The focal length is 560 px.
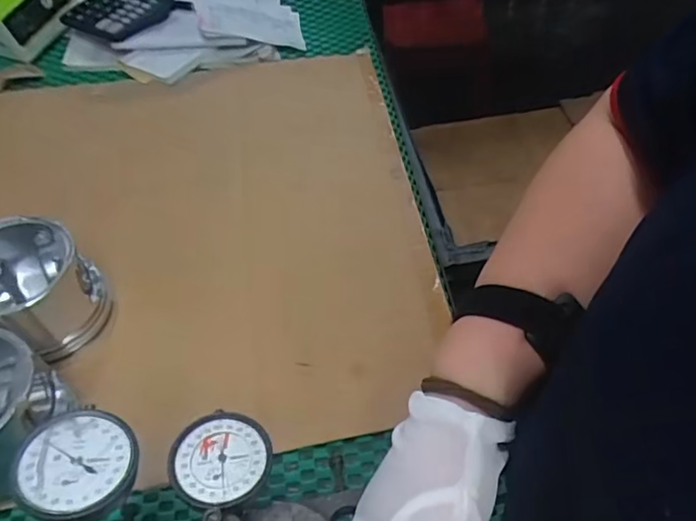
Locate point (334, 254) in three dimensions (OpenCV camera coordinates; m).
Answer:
(-0.014, -0.006, 0.636)

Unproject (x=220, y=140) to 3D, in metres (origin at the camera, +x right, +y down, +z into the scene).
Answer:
(-0.169, -0.161, 0.789)

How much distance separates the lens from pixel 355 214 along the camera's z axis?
0.66 metres

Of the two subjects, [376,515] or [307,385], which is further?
[307,385]

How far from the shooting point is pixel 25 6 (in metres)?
0.91

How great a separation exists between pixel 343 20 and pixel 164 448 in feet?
2.54

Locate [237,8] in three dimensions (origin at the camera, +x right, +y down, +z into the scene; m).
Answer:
(-0.171, -0.395, 0.926)

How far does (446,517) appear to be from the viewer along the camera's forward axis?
0.25m

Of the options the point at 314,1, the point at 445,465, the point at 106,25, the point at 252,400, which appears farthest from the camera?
the point at 314,1

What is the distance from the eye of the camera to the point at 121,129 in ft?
2.66

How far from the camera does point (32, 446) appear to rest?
29.1cm

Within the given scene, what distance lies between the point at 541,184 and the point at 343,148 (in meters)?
0.44

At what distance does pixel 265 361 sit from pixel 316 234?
166mm

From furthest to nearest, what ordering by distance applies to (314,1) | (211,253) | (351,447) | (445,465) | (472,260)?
(314,1) → (472,260) → (211,253) → (351,447) → (445,465)

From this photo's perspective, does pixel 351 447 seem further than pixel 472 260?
No

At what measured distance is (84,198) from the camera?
74.2 cm

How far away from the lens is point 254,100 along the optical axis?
81.4cm

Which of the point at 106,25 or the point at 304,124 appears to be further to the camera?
the point at 106,25

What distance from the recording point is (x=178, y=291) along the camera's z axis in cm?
65.9

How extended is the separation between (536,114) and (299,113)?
1201 millimetres

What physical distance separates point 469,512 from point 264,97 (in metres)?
0.69

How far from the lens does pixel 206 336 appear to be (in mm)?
609

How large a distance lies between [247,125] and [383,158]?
0.20 meters
